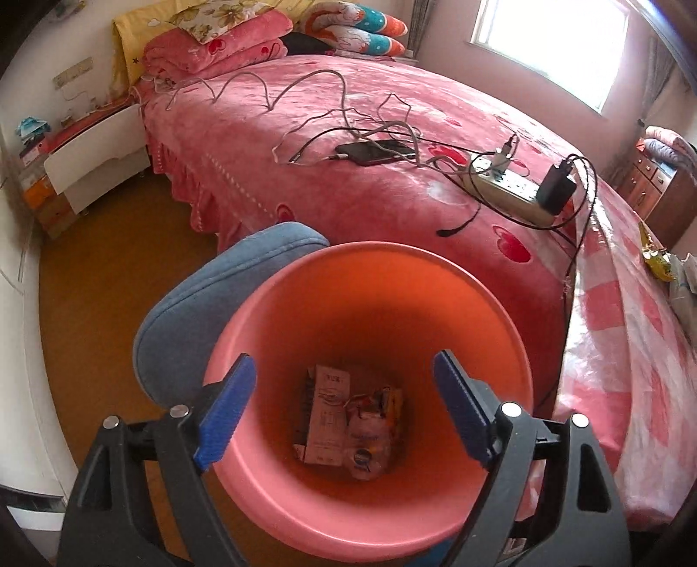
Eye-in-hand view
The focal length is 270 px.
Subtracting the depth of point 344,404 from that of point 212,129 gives 149 mm.
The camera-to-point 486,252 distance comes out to 249 mm.
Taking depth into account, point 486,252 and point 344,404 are 241 mm apart.
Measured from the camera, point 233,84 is 650 mm away.
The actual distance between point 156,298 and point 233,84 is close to 745 mm.
